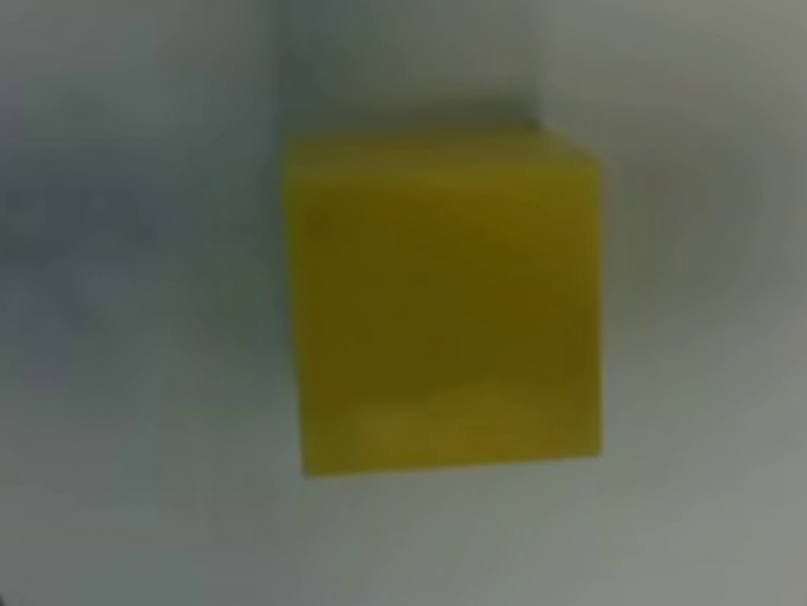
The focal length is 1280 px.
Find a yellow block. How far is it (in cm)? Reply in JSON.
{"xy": [443, 253], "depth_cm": 16.4}
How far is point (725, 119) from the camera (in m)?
0.208
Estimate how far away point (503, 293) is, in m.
0.167
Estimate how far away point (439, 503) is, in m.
0.217
